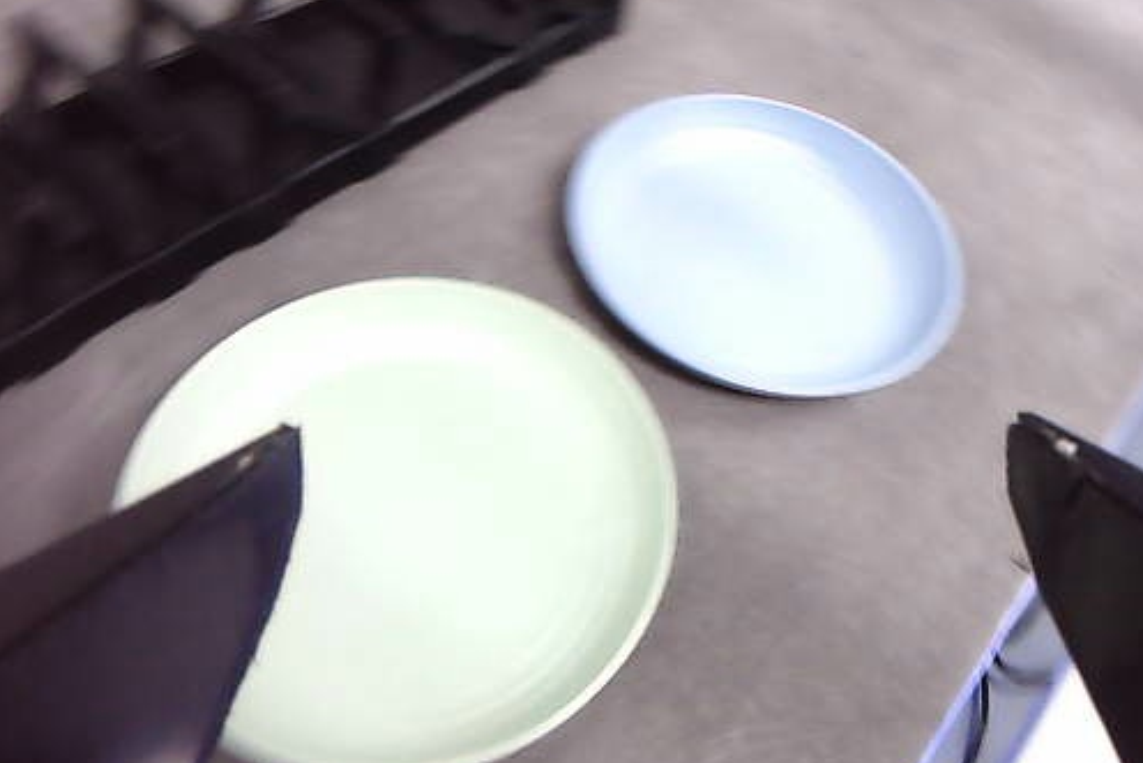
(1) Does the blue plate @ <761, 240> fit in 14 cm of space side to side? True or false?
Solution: false
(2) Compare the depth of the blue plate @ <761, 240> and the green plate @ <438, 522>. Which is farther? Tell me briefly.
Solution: The blue plate, by depth.
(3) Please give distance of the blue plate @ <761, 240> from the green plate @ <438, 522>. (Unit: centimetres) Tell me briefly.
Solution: Around 22.7 cm.
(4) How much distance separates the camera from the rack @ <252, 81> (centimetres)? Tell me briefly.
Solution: Maybe 44.8 cm.
